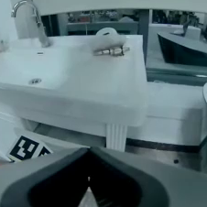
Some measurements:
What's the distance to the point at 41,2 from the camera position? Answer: 72.7 centimetres
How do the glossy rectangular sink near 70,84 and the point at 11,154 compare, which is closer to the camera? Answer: the point at 11,154
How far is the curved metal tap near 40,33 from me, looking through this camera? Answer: 58.6 centimetres
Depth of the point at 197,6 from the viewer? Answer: 57.5 centimetres
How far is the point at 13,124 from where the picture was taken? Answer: 46.3 centimetres
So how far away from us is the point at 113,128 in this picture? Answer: 34.0 centimetres
